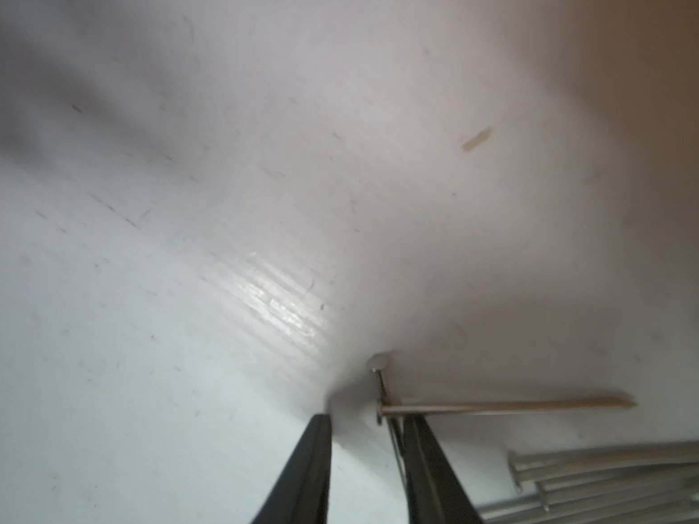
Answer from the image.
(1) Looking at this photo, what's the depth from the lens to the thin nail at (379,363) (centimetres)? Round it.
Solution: It's roughly 9 centimetres from the lens.
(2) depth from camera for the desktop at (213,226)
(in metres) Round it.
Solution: The depth is 0.08 metres.
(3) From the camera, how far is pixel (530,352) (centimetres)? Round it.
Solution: The depth is 8 centimetres.
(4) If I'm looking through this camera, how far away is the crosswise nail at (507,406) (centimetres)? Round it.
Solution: It's 8 centimetres away.
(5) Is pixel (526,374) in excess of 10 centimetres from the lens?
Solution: No
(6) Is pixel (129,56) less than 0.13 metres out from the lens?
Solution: Yes
